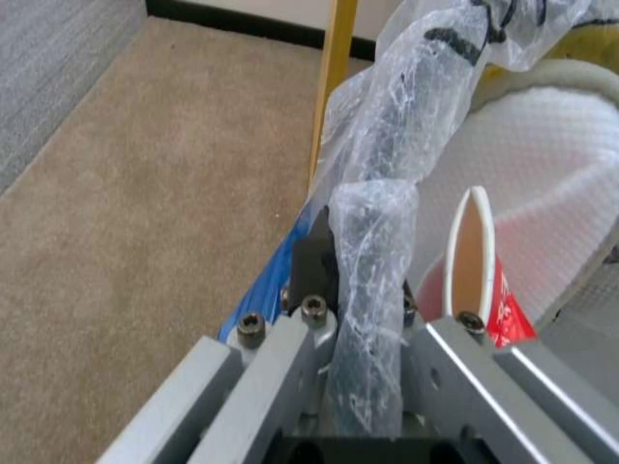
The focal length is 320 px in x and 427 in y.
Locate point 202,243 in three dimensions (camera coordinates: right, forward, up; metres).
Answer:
(-0.189, 0.562, -0.018)

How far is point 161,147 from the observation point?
67.8 cm

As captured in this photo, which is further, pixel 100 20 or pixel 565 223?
pixel 100 20

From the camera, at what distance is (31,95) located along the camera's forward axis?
715 millimetres

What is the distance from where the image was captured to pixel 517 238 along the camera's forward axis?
0.154m

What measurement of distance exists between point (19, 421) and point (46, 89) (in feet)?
1.992

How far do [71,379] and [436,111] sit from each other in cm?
50.6

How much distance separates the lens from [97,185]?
1.959 feet

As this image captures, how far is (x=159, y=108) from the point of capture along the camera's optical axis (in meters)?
0.750

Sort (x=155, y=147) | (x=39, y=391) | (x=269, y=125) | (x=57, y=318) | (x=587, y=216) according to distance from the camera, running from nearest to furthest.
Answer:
(x=587, y=216) → (x=39, y=391) → (x=57, y=318) → (x=155, y=147) → (x=269, y=125)

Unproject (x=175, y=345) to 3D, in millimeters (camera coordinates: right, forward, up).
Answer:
(-195, 458, -127)

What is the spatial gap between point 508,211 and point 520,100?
1.51 inches

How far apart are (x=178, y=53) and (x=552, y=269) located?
3.203 ft

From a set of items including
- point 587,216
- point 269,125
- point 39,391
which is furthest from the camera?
point 269,125

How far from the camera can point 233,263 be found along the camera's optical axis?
54.7 centimetres

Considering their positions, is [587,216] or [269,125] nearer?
[587,216]

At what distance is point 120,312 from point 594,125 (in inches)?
21.31

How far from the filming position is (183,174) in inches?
25.37

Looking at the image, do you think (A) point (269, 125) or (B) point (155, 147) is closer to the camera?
(B) point (155, 147)

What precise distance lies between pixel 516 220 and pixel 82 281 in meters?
0.569

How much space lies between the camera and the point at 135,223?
0.562 meters

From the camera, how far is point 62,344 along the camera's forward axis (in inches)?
17.13

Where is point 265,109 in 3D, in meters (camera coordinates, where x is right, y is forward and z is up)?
(-0.109, 0.810, 0.232)
